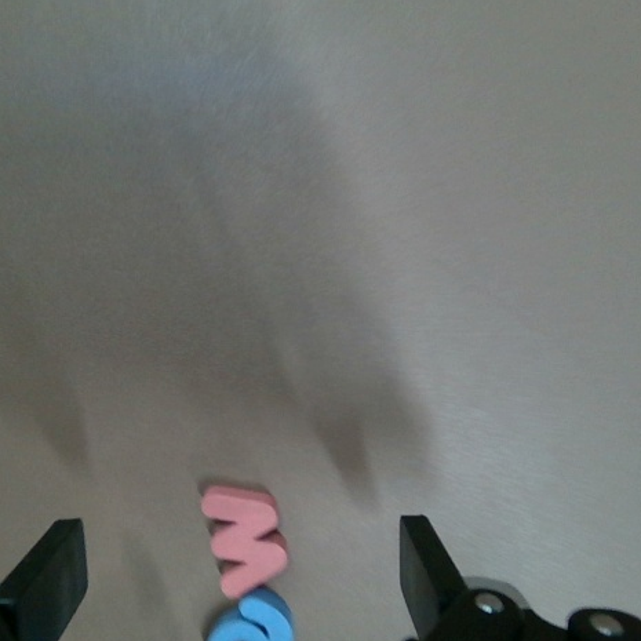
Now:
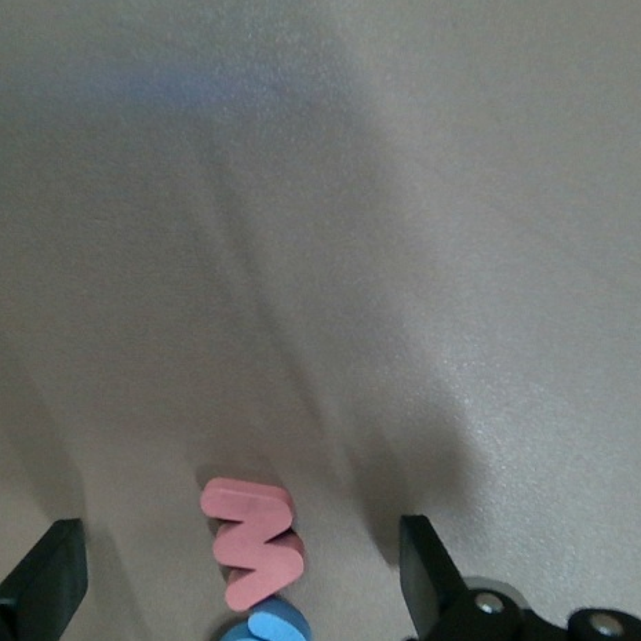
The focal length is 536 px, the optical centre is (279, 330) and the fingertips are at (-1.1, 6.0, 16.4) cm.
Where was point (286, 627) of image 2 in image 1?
[272, 612]
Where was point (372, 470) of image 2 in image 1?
[347, 469]
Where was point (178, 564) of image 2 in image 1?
[178, 554]
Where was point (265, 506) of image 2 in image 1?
[254, 509]
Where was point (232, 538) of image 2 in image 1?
[226, 536]
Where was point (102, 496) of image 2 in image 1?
[109, 483]
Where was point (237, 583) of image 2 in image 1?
[230, 574]
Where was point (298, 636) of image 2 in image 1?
[282, 620]
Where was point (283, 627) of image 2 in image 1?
[269, 612]
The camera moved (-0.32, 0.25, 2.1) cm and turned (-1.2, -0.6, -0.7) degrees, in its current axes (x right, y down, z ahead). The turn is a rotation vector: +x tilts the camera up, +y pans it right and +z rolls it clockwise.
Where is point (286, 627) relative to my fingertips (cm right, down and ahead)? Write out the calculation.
In image 1: (272, 612)
Lens distortion: small
With the camera's turn undone = (272, 612) rotated by (1.2, 0.6, 0.7) degrees = (274, 598)
Parallax in y = 598 - 627 = -29 px
Pixels from centre = 598 - 330 = 268 px
Depth = (focal length * move down - pixels from centre * move ahead) / parallax = (536 * 0.25 - 268 * 2.1) / (-29) = (134 - 562.8) / (-29) = -428.8 / (-29) = 14.8 cm
Right of the camera = (x - centre x) * depth / focal length = (286 - 279) * 14.8 / 536 = 0.2 cm
Down from the camera = (y - centre y) * depth / focal length = (627 - 330) * 14.8 / 536 = 8.2 cm
Offset = (right, down, depth) - fingertips = (0.2, 8.2, 14.8) - (-1.1, 6.0, 16.4) = (1.3, 2.2, -1.6) cm
If I closed now, would that point be between the fingertips? no
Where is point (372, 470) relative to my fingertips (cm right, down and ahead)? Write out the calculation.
In image 1: (347, 469)
Lens distortion: small
With the camera's turn undone = (347, 469) rotated by (1.2, 0.6, 0.7) degrees = (351, 458)
Parallax in x = 351 - 372 = -21 px
Pixels from centre = 351 - 279 = 72 px
Depth = (focal length * move right - pixels from centre * move ahead) / parallax = (536 * (-0.32) - 72 * 2.1) / (-21) = (-171.52 - 151.2) / (-21) = -322.72 / (-21) = 15.4 cm
Right of the camera = (x - centre x) * depth / focal length = (372 - 279) * 15.4 / 536 = 2.7 cm
Down from the camera = (y - centre y) * depth / focal length = (470 - 330) * 15.4 / 536 = 4.0 cm
Offset = (right, down, depth) - fingertips = (2.7, 4.0, 15.4) - (-1.1, 6.0, 16.4) = (3.8, -2.0, -1.0) cm
If I closed now, would that point be between the fingertips? no
